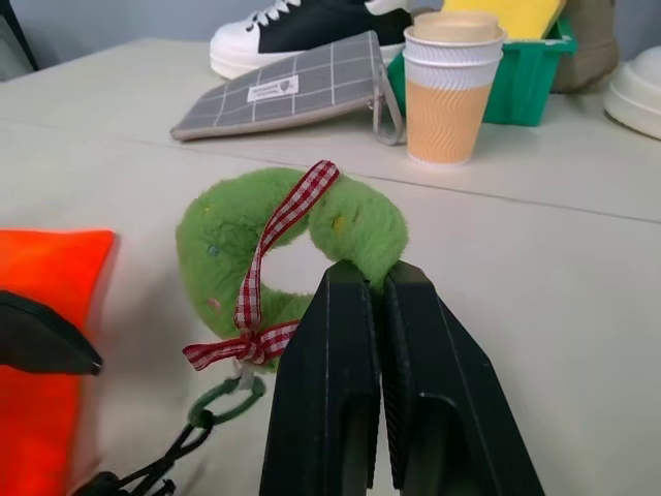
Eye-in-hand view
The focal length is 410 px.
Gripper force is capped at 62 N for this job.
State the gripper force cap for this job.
62 N
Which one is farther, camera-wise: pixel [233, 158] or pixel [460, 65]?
pixel [233, 158]
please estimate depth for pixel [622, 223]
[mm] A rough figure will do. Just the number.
258
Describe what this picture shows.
A dark gripper is at a fuzzy ring-shaped item with a checked ribbon on a pale tabletop, with a paper cup, a grid-patterned pouch, a sneaker and a basket behind it.
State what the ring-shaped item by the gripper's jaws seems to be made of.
It seems to be made of soft, plush fabric.
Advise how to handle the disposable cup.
Grip it gently and keep it upright.
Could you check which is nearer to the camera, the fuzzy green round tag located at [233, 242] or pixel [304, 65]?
fuzzy green round tag located at [233, 242]
